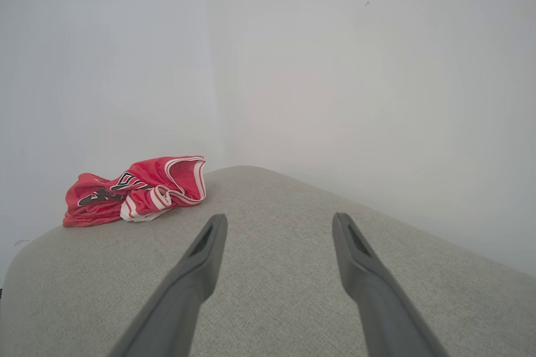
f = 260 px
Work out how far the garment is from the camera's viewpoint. 0.451 meters
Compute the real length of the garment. 0.224 meters
